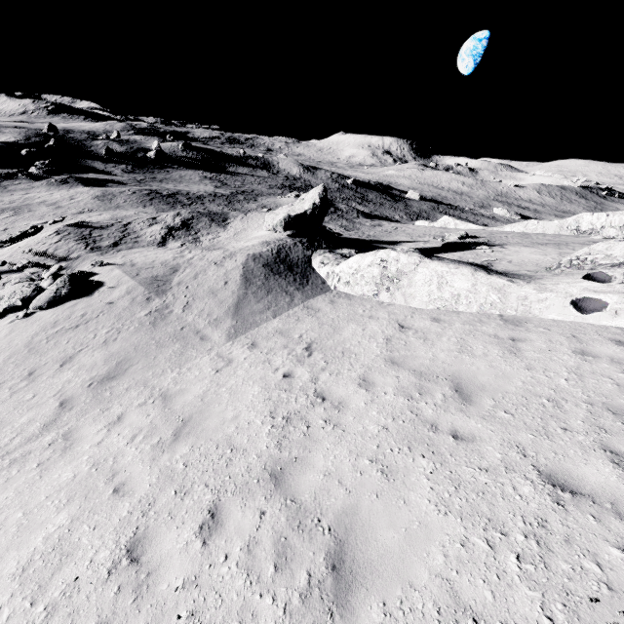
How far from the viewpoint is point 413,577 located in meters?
3.59

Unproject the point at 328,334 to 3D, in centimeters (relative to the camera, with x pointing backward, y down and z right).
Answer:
(-1008, 74, 52)

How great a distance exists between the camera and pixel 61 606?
3.92 m

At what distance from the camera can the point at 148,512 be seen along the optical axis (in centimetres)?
501

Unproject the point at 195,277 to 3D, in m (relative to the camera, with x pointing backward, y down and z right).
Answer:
(-14.52, -1.61, -5.42)

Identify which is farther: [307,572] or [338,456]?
[338,456]

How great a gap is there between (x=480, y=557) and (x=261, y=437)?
12.9 feet

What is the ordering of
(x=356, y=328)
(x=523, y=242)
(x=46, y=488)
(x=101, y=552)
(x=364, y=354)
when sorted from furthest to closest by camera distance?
(x=523, y=242) > (x=356, y=328) > (x=364, y=354) > (x=46, y=488) > (x=101, y=552)

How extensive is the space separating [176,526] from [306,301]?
9.46m

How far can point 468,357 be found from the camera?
7656 mm

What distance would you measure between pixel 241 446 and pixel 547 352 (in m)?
7.22

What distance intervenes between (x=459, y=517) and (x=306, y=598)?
2.16 m

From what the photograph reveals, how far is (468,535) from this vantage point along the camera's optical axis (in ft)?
12.8

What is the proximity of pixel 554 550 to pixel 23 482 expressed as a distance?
28.9 ft

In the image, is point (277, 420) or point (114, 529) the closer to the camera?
point (114, 529)

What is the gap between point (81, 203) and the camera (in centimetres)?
3769

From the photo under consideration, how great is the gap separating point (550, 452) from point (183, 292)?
1289 cm

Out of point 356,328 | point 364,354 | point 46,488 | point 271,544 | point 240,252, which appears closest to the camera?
point 271,544

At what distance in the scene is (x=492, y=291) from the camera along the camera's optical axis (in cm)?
1018

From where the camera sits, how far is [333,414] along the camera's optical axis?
6.48 metres

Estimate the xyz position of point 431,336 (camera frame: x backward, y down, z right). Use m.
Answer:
(-8.99, 0.72, 3.44)

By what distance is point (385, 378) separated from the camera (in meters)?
7.38

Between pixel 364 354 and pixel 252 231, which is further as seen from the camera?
pixel 252 231
